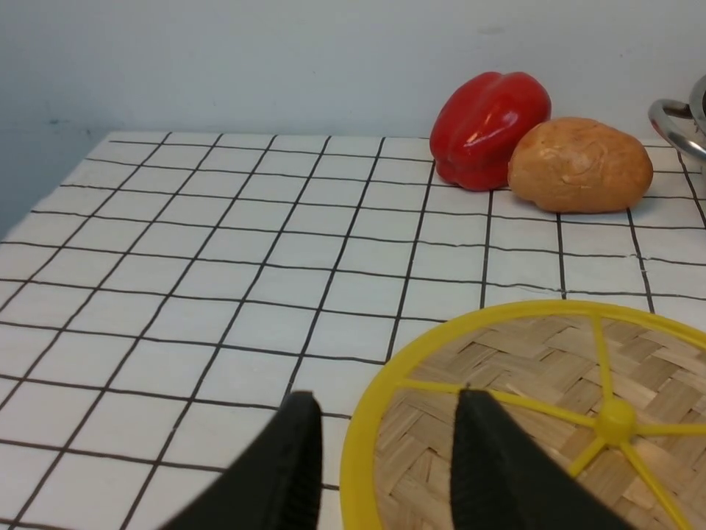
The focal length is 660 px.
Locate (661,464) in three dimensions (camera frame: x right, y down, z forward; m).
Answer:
(0.120, 0.078, 0.256)

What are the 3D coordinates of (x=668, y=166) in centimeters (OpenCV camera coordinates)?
(24.8, -7.7, 51.9)

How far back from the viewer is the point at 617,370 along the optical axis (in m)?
0.302

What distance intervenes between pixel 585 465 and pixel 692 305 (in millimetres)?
175

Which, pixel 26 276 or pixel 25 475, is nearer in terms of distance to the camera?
pixel 25 475

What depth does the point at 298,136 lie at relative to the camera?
0.603 metres

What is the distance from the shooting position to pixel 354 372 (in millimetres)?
355

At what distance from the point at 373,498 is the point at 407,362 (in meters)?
0.081

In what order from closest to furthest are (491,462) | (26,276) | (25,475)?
(491,462) → (25,475) → (26,276)

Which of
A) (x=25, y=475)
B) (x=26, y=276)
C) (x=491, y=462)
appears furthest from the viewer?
(x=26, y=276)

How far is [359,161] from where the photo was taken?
55.6cm

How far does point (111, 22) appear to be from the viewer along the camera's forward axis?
0.573 metres

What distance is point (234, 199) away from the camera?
1.697ft

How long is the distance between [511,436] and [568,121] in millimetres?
396

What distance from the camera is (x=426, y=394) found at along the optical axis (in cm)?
30.9

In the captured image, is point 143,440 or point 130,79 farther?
point 130,79

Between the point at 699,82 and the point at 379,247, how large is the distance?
254mm

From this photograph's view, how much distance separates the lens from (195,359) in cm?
37.0

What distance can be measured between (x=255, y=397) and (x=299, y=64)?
0.328 m

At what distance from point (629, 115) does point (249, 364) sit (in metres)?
0.390

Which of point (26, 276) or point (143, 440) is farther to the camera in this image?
point (26, 276)

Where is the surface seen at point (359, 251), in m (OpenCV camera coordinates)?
(0.004, -0.009, 0.449)

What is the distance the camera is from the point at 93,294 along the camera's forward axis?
0.425 metres
